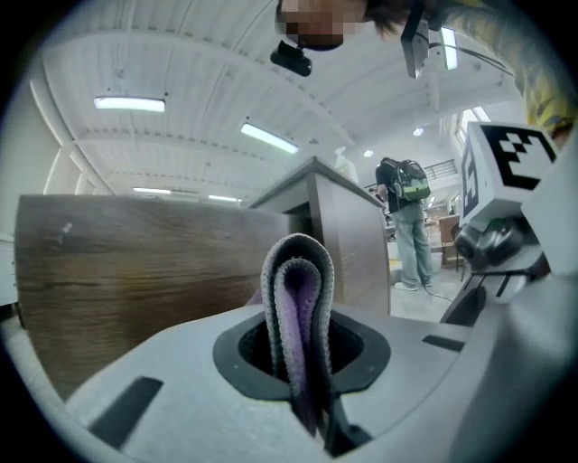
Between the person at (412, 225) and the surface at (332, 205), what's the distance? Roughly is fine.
149 centimetres or so.
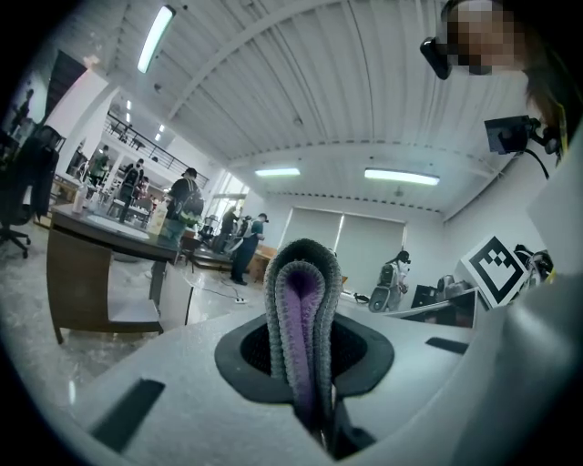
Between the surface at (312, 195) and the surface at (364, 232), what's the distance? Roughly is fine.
195 centimetres or so.
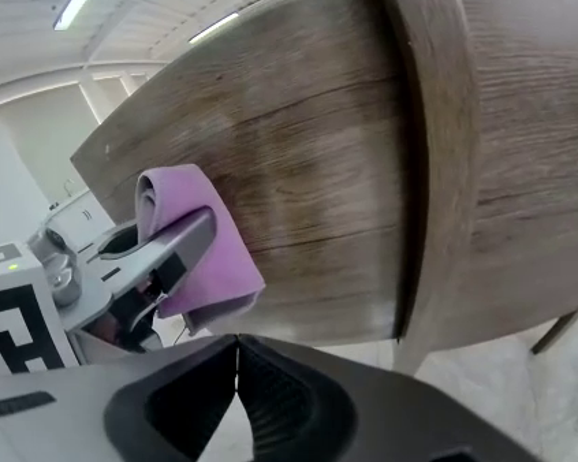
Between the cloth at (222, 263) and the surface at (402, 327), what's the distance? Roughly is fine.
30 centimetres or so.
